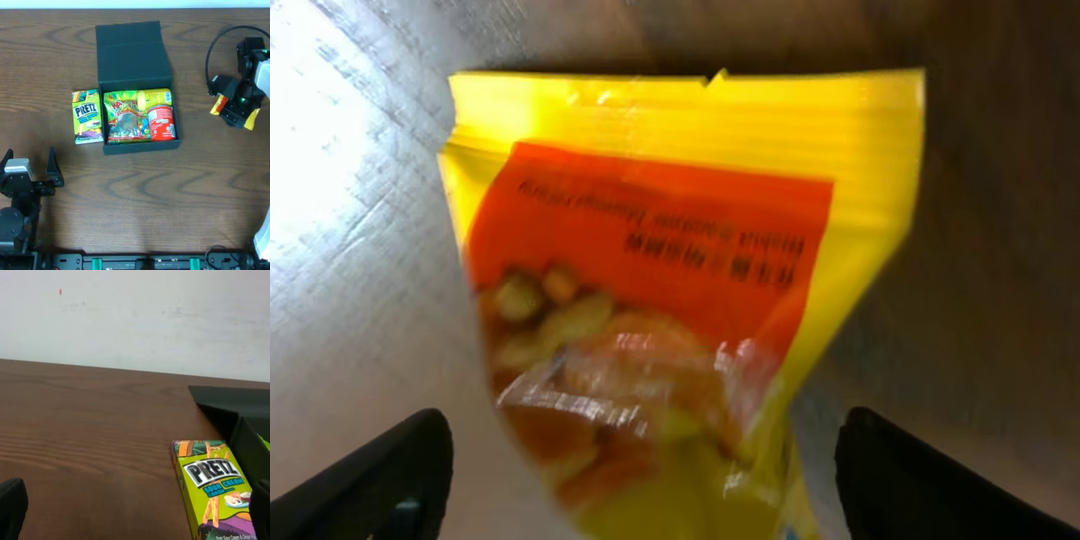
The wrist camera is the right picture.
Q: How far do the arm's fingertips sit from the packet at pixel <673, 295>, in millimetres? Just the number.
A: 50
